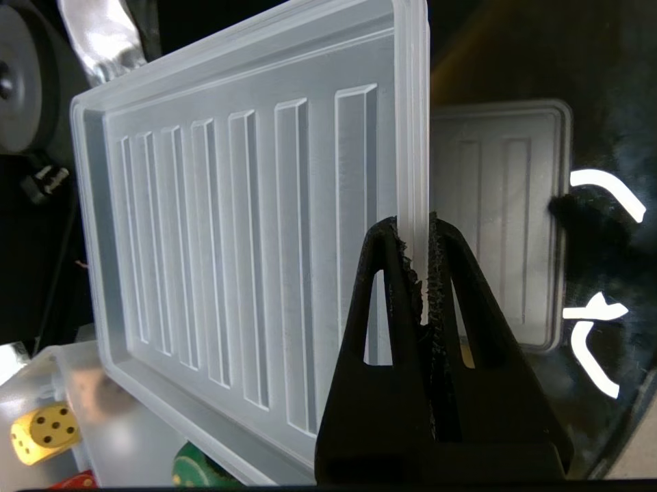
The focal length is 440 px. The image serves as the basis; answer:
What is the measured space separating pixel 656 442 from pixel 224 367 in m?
0.586

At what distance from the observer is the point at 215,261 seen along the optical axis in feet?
0.722

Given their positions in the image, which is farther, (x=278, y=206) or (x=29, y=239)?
(x=29, y=239)

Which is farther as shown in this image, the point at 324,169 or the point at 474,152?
the point at 474,152

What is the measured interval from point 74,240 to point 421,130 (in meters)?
0.446

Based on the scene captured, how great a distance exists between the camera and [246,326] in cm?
20.9

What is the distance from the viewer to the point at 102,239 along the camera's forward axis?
11.65 inches

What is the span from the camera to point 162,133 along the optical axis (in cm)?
24.1

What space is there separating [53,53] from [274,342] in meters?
0.415

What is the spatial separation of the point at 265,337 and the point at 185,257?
0.232 ft

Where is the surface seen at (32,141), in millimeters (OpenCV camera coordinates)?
(-296, -105, 468)

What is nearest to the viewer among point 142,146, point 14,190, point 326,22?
point 326,22

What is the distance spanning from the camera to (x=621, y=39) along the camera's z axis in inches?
6.79

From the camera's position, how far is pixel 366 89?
0.487ft

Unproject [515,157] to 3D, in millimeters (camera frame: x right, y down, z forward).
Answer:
(91, -43, 206)

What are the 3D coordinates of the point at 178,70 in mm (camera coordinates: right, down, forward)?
(-69, -81, 210)

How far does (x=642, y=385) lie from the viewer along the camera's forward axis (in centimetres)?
19.0

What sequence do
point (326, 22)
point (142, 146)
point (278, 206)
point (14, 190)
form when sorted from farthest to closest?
point (14, 190)
point (142, 146)
point (278, 206)
point (326, 22)

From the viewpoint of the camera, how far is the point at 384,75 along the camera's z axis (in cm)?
14.3

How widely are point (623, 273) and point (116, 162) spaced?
0.289 meters

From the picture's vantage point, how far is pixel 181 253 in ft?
0.797

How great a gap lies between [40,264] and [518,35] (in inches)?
19.12

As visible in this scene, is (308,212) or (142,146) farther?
(142,146)
